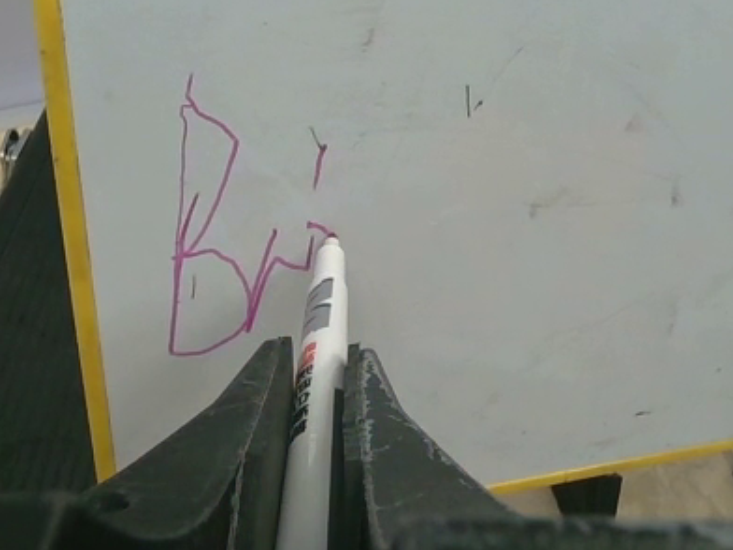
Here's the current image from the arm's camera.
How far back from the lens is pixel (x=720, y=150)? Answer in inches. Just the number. 9.5
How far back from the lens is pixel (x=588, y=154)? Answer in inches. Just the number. 8.9
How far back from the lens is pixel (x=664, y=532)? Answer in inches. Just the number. 1.4
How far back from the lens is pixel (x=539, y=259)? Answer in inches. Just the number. 9.4
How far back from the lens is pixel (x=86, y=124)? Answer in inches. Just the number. 6.9
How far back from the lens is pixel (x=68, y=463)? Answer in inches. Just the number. 10.3
